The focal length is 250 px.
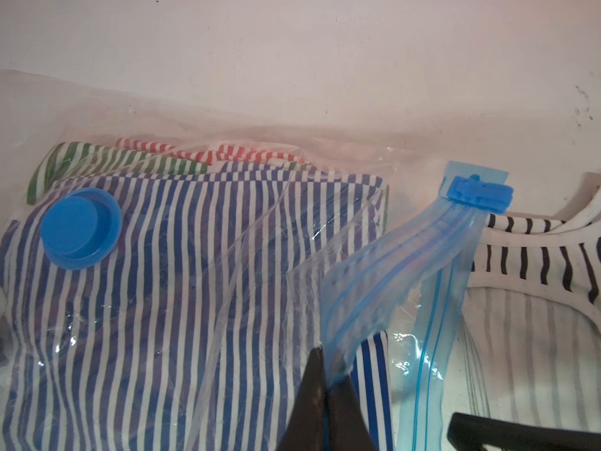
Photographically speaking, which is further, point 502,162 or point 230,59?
point 230,59

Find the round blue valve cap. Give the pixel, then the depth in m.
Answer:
(81, 228), 0.172 m

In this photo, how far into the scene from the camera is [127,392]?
0.580 ft

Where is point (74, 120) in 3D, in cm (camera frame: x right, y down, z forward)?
(-22.1, -9.7, 26.7)

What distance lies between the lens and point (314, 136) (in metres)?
0.245

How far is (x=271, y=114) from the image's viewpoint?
25.5cm

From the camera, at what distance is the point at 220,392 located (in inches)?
7.04

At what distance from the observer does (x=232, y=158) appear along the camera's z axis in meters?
0.232

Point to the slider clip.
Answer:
[480,197]

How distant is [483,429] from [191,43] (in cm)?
38.9

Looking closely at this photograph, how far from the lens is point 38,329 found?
18.6 centimetres

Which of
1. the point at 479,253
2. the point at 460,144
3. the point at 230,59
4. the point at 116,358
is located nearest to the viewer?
the point at 116,358

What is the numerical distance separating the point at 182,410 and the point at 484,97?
0.367 m

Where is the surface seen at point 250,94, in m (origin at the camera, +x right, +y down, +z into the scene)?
(-0.050, -0.126, 0.262)

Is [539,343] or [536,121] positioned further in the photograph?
[536,121]

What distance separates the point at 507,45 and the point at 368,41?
0.154 m

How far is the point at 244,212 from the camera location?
0.197m

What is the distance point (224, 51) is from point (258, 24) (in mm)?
50

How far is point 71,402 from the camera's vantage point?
0.582 ft

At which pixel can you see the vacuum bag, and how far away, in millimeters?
[76, 113], 269 millimeters
